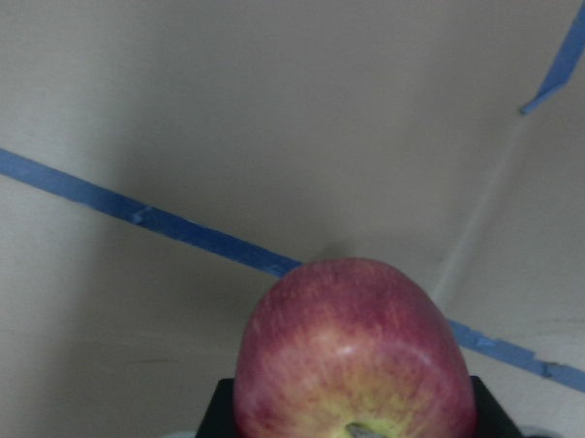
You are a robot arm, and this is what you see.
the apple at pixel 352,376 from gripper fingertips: 4 cm
